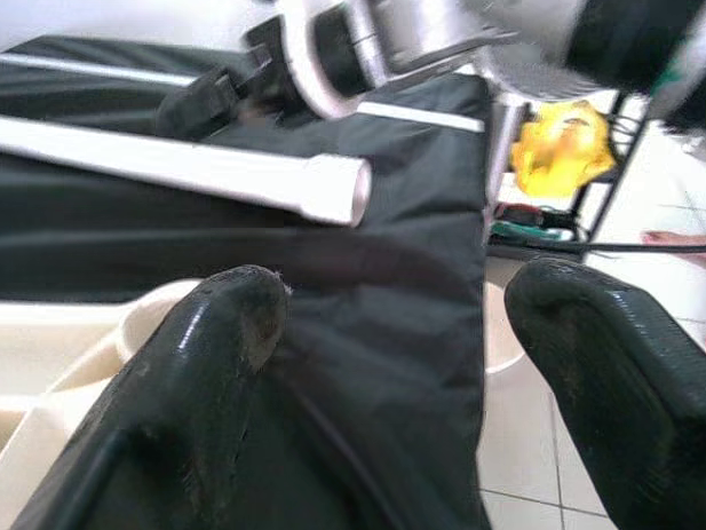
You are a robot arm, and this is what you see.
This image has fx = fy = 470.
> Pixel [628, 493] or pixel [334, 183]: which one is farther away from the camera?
Pixel [334, 183]
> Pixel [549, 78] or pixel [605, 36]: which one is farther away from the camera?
Pixel [549, 78]
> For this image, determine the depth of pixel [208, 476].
6.4 centimeters
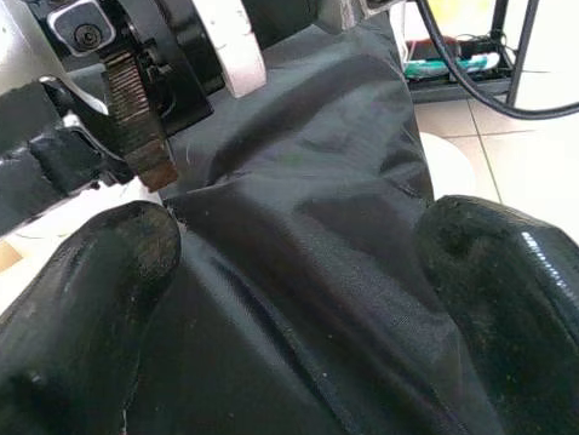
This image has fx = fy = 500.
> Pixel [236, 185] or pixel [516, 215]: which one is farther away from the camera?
Pixel [236, 185]
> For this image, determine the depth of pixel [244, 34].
9.0 centimeters
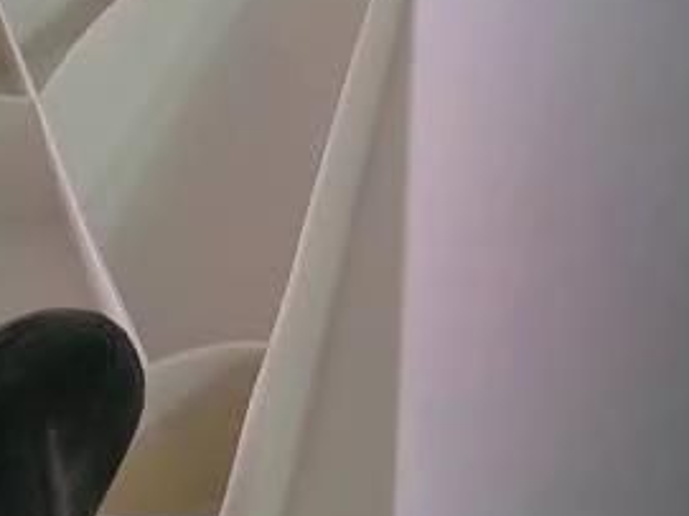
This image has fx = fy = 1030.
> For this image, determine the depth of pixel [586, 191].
7.3 centimeters
